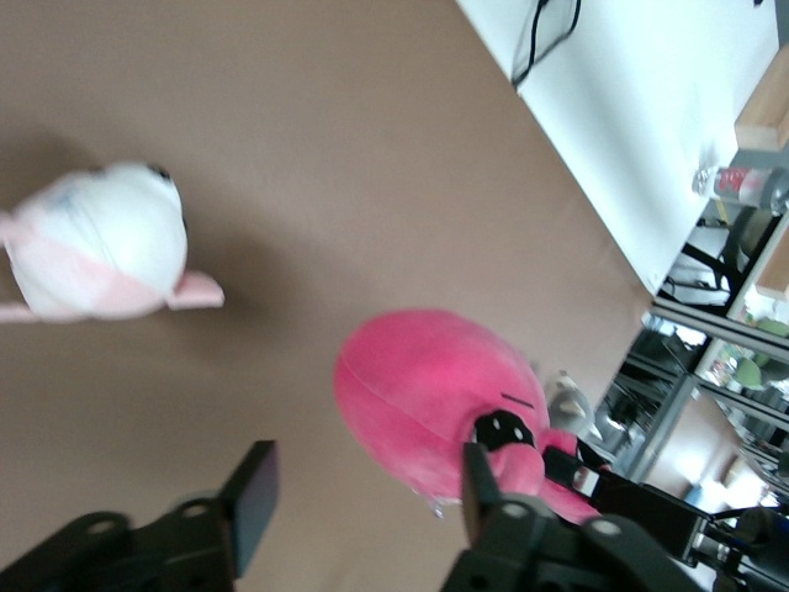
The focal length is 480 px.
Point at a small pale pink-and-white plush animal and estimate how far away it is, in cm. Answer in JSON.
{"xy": [106, 241], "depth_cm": 30.2}
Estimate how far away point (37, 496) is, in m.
0.471
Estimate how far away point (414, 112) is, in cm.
59.5
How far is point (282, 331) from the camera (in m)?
0.582
